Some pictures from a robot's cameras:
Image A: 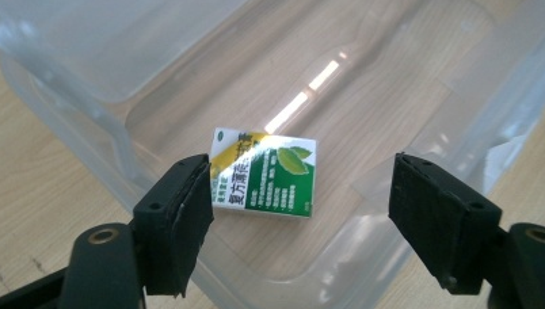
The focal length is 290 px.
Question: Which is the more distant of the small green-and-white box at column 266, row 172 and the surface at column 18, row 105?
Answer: The surface at column 18, row 105

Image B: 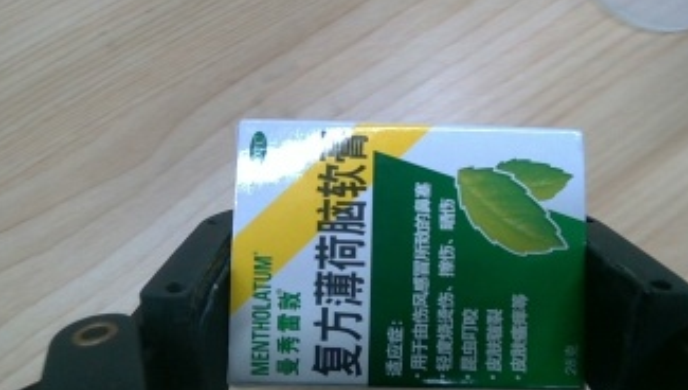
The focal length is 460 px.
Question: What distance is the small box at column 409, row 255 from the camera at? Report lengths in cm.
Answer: Approximately 8.1cm

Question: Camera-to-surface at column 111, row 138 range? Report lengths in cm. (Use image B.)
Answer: Approximately 15.8cm

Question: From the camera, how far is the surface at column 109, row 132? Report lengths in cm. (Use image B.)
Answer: Approximately 15.8cm

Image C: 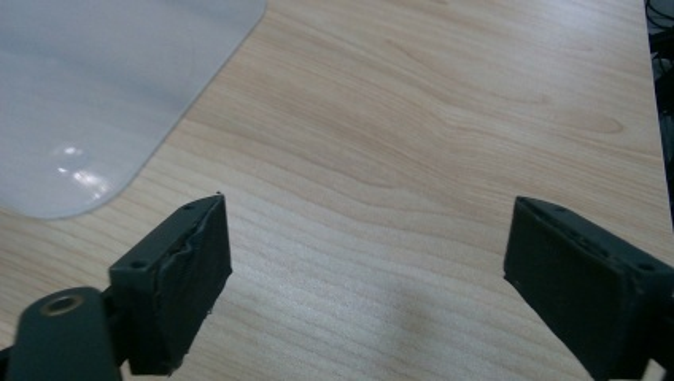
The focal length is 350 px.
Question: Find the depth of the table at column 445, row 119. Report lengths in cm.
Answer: Approximately 17.8cm

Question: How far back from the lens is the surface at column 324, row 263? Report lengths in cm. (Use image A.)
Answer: Approximately 19.8cm

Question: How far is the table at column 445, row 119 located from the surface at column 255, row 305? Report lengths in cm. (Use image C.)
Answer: Approximately 12.8cm

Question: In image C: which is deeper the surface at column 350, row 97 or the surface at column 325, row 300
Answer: The surface at column 350, row 97

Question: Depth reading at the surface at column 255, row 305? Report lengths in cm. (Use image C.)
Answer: Approximately 12.4cm

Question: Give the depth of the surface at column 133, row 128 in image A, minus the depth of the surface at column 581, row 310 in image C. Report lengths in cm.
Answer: 14.4cm

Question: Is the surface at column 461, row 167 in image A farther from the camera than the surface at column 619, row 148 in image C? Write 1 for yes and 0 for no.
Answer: 1

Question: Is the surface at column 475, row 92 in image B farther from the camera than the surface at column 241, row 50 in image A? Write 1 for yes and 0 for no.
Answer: 0

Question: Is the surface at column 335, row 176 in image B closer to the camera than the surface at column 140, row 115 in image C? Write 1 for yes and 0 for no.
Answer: 1

